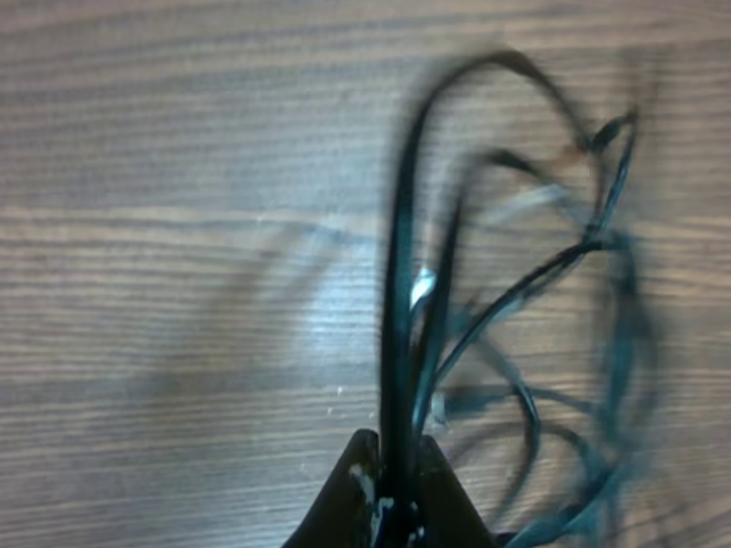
depth of the point at (x=564, y=93) About 27.9cm.
What's the distance from my viewpoint to the point at (x=153, y=494)? About 22.9cm.
Find the distance between the point at (x=153, y=494) and the point at (x=304, y=78). About 20.1cm.
Is distance camera to the point at (x=304, y=78) smaller than 10cm? No.
Which of the point at (x=717, y=295) and the point at (x=332, y=298) is at the front, depth-wise? The point at (x=332, y=298).
